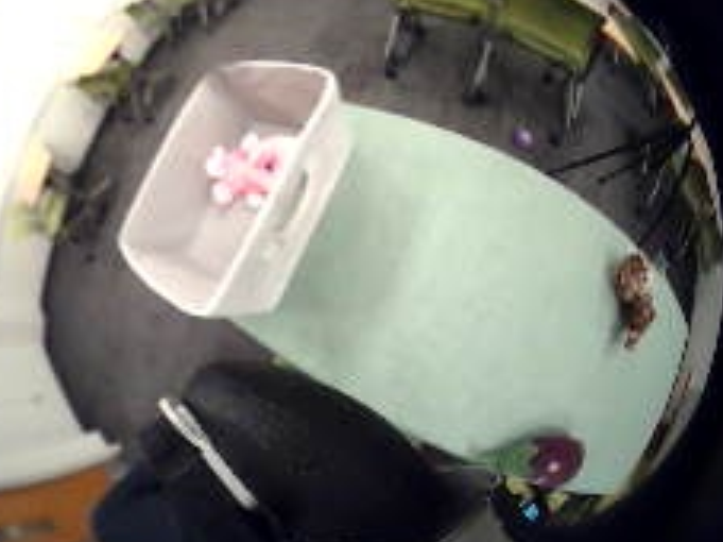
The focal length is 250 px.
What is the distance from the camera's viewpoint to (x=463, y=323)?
1.244ft

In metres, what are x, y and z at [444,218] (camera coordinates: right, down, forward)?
(0.131, -0.076, 0.394)

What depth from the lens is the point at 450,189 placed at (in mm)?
394

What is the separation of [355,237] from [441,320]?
182 mm

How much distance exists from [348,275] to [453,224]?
0.592ft

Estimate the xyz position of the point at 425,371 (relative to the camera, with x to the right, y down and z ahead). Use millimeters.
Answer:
(102, 148, 380)

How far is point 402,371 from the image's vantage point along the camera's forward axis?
38.4 cm

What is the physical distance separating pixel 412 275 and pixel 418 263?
0.021 metres

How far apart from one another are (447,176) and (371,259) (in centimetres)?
18.1

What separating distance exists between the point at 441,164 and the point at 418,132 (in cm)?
6.9

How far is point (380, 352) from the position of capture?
391 millimetres

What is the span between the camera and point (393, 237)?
0.402m

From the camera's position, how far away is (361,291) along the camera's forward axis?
1.322 feet

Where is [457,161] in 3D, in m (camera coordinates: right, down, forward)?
(0.168, -0.168, 0.395)

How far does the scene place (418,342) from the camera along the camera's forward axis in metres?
0.385

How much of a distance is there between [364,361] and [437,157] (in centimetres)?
34.1

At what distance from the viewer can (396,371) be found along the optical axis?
0.386m

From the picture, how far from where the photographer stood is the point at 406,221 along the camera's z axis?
40.1cm
